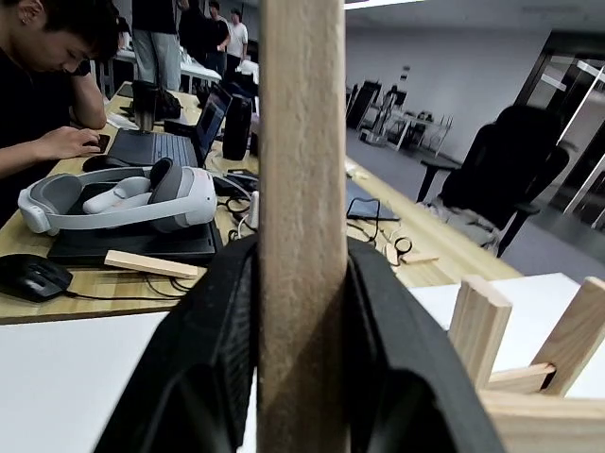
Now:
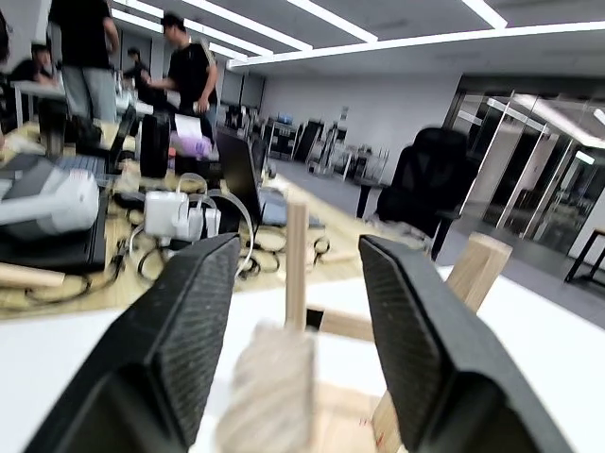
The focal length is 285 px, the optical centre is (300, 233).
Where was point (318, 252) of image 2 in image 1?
[399, 250]
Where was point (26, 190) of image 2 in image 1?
[166, 191]
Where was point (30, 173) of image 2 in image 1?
[167, 175]
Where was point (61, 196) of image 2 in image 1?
[193, 197]
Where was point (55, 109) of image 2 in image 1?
[148, 89]
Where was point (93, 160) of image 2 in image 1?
[182, 141]
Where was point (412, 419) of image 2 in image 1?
on the gripper
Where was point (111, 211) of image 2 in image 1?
hidden
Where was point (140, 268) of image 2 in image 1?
hidden
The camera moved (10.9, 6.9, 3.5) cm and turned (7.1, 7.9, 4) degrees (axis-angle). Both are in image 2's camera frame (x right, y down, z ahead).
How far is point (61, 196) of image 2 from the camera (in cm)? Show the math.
In image 1: (193, 197)
Lens distortion: small
Without the rotation = (193, 197) rotated by (-7.1, -7.9, -4) degrees = (145, 241)
Disparity in x = 145 - 61 = 84 px
Pixels from centre = 145 - 300 = -155 px
Depth = (focal length * move right - pixels from centre * move ahead) / disparity = (285 * 10.9 - (-155) * 3.5) / 84 = (3106.5 - (-542.5)) / 84 = 3649 / 84 = 43.4 cm
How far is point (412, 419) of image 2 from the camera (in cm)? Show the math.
In image 1: it moves with the camera, so can't triangulate
Estimated depth ≈ 6.3 cm
